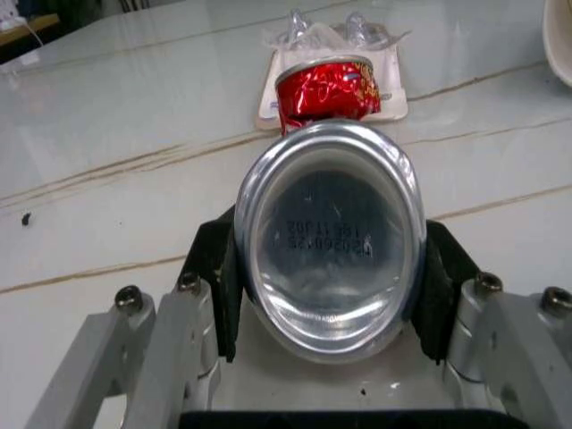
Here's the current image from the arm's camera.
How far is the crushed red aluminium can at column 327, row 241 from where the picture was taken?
10.6 cm
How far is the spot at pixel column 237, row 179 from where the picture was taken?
18.1 cm
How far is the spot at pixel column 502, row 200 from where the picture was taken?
12.7 cm
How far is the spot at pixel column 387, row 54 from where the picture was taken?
20.8 cm
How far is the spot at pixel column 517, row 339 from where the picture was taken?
6.5 cm
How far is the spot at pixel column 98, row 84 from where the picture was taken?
37.9 cm
